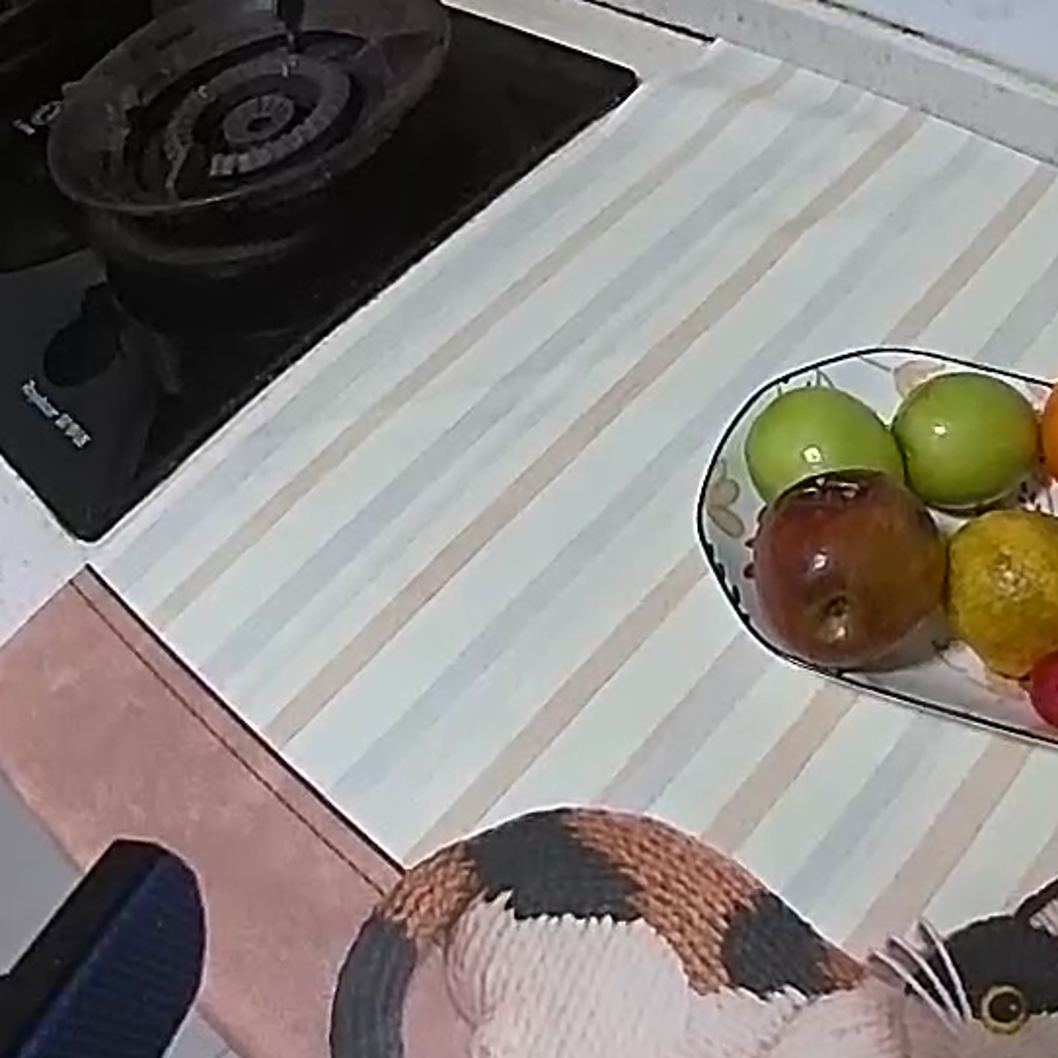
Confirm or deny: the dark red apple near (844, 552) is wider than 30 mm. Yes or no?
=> Yes
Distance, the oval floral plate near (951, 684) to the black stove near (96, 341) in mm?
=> 455 mm
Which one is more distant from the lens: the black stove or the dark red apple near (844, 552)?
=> The black stove
